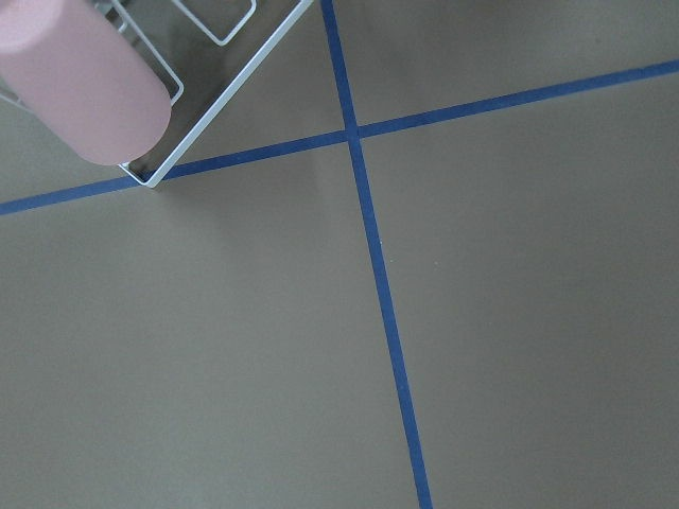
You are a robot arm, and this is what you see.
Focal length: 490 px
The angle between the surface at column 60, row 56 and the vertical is 23°.
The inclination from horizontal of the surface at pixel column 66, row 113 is 64°.
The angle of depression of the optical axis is 87°.
